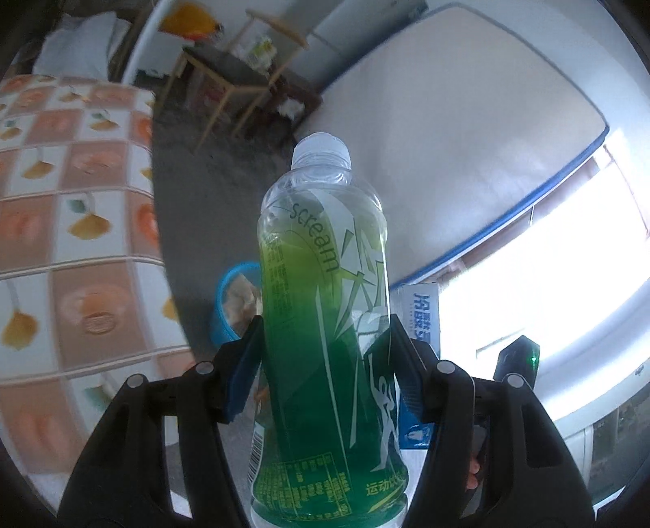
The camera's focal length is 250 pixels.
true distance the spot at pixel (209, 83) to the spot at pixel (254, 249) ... 41.3 inches
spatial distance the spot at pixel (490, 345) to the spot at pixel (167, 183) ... 112.8 inches
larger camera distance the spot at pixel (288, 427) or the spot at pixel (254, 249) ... the spot at pixel (254, 249)
